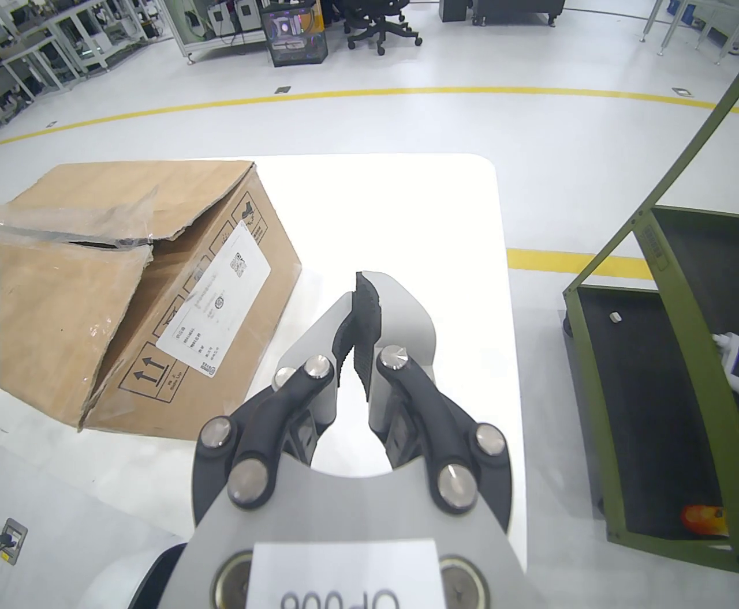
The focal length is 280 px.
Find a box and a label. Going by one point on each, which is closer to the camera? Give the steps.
Box: at (147, 284), depth ≈ 19.9 cm
Label: at (201, 333), depth ≈ 23.1 cm
Depths: 19.9 < 23.1
Closer to the camera: box
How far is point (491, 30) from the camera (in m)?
2.33
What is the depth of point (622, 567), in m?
0.58
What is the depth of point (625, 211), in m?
1.13
